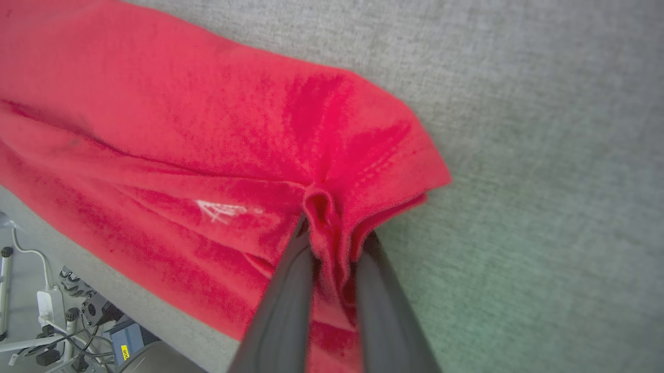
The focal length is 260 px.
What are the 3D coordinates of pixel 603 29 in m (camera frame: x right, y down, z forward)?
(0.072, -0.040, 0.061)

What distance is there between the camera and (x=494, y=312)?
8.0 cm

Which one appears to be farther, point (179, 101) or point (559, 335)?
point (179, 101)

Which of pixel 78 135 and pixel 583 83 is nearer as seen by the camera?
pixel 583 83

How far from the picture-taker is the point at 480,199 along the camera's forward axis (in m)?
0.075

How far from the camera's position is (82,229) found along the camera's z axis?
5.76 inches

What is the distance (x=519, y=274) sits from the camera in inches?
2.97

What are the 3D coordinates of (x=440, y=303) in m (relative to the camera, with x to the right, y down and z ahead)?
(0.037, 0.041, 0.084)

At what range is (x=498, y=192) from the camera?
0.242ft

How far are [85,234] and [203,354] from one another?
3.92 inches

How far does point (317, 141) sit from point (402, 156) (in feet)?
0.095

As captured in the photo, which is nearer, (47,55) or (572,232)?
(572,232)

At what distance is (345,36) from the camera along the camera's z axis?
8.0 cm

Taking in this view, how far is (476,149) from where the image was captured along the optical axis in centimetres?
7.4

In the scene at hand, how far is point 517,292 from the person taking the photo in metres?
0.077

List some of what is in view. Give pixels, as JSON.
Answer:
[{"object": "white power strip", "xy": [49, 311]}]

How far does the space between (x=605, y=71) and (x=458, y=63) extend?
0.037 m

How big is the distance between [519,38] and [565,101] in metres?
0.021
